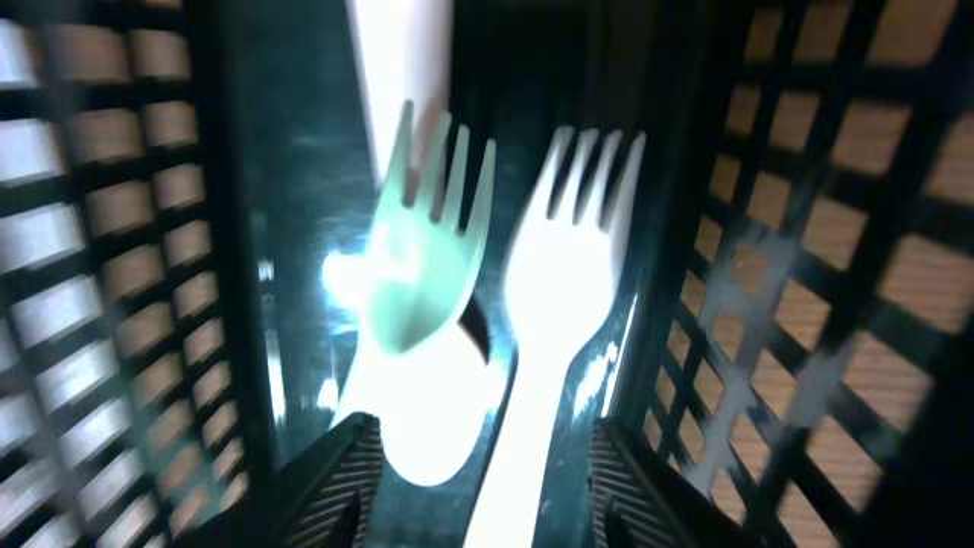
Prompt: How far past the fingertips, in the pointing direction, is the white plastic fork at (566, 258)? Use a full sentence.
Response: The remaining forward travel before the fingers are even with the white plastic fork at (566, 258) is 3.0cm.

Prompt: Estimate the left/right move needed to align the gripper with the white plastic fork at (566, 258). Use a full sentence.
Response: Seen from the wrist camera, the white plastic fork at (566, 258) is offset from the fingertips by 1.9cm to the right.

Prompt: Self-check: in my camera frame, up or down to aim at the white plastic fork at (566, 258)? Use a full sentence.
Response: In the camera picture, the vertical way to aim at the white plastic fork at (566, 258) is up.

